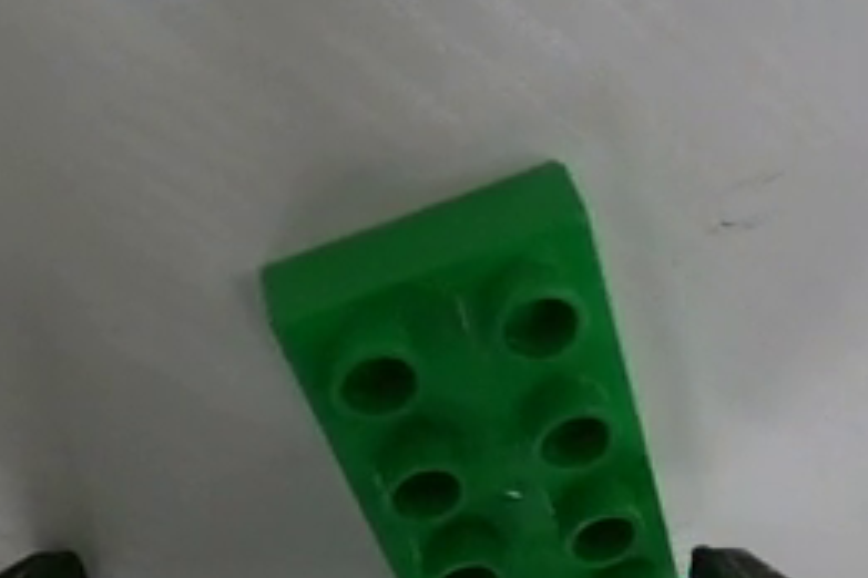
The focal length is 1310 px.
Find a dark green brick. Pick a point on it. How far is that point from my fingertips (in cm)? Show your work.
Where the fingertips would meet: at (377, 575), depth: about 14.9 cm
Dark green brick: at (443, 333), depth: about 12.5 cm
Ahead = object depth - fingertip depth = 12.5 - 14.9 = -2.4 cm
Right of the fingertips: about 0.7 cm
Down from the fingertips: about -2.6 cm
Total distance = sqrt(ahead^2 + right^2 + down^2) = sqrt((-2.4)^2 + 0.7^2 + (-2.6)^2) = 3.6 cm
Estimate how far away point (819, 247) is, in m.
0.139
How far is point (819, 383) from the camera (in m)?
0.152
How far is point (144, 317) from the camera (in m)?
0.128
